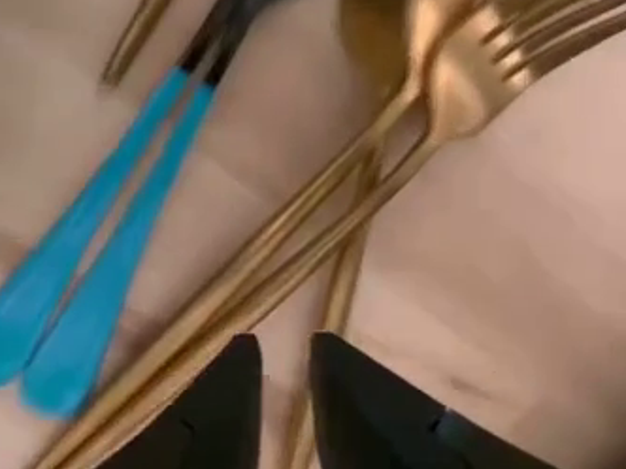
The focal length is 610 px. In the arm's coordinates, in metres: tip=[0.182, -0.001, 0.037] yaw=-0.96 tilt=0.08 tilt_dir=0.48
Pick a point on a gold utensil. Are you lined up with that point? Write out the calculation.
Gold utensil: at (547, 10)
Spot straight below the gripper: (275, 270)
Error right in the picture ≈ 0.061 m
Error up in the picture ≈ 0.063 m
Picture right, in the arm's axes = (cos(yaw), sin(yaw)) = (cos(-0.96), sin(-0.96)) = (0.574, -0.819)
Picture up, in the arm's axes = (-sin(yaw), cos(yaw)) = (0.819, 0.574)
Move = error right × picture right + error up × picture up = 0.061 × (0.574, -0.819) + 0.063 × (0.819, 0.574) = (0.087, -0.014) m
Target = tip + move = (0.182, -0.001) + (0.087, -0.014) = (0.269, -0.015) m
Length of the move = √(0.087² + (-0.014)²) = 0.088 m
Lined up (within 0.02 m)? 0.088 ≥ 0.02, so no
